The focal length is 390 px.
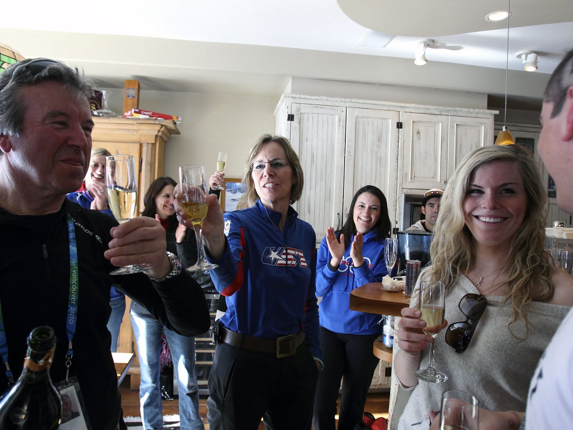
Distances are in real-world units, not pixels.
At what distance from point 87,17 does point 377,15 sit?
105 inches

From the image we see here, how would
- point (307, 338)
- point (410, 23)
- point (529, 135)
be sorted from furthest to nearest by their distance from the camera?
point (529, 135) → point (410, 23) → point (307, 338)

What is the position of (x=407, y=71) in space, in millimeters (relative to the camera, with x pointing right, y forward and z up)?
(1376, 4501, 1635)

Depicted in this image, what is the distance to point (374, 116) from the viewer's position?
14.4 feet

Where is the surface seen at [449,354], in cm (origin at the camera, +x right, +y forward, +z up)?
(51, 124, -44)

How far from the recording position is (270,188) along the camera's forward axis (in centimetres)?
181

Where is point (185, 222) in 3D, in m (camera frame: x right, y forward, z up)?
(-0.29, 1.11, -0.02)

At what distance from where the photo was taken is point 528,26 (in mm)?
3587

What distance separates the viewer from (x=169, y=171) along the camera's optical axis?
4.86 m

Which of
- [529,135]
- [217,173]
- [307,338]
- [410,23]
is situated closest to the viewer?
[307,338]

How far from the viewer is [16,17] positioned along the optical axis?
3.67 m

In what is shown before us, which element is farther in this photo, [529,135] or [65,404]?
[529,135]

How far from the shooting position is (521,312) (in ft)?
3.80

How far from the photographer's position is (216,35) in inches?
158

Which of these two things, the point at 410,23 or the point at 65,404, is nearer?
the point at 65,404

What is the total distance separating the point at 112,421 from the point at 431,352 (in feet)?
3.06

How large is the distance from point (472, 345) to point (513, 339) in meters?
0.11

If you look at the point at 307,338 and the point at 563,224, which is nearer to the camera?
the point at 307,338

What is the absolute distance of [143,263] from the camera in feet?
2.81

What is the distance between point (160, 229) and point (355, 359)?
6.62 feet

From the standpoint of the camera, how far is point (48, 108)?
92cm

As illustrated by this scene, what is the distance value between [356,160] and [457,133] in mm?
1246

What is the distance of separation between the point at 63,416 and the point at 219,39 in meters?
4.00
